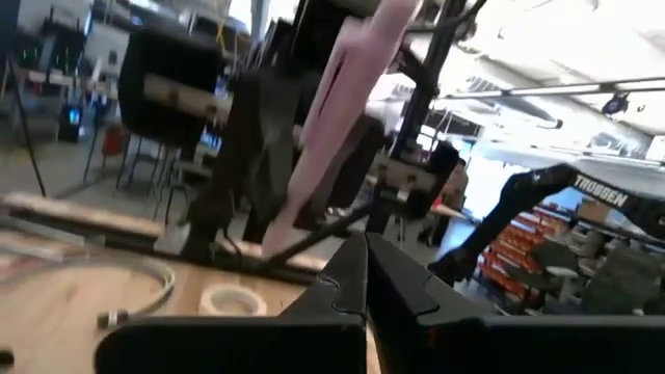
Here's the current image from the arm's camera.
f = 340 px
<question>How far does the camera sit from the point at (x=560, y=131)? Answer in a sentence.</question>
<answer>The distance from the camera to the point at (x=560, y=131) is 477.2 centimeters.</answer>
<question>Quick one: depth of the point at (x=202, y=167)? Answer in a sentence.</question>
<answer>In camera coordinates, the point at (x=202, y=167) has a depth of 121.3 centimeters.</answer>
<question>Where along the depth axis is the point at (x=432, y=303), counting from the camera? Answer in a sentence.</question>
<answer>The distance between the camera and the point at (x=432, y=303) comes out to 6.2 centimeters.</answer>
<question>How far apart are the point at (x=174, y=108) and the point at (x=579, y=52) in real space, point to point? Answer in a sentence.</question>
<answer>Going straight from the point at (x=174, y=108) to the point at (x=579, y=52) covers 455.8 centimeters.</answer>
